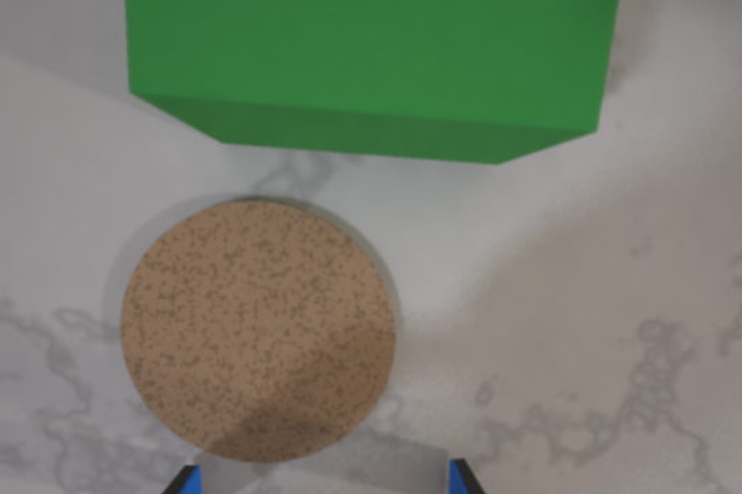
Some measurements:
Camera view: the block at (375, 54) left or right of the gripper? To reach the block at (375, 54), the hand has to go right.
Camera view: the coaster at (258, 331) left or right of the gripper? To reach the coaster at (258, 331), the hand has to go left.
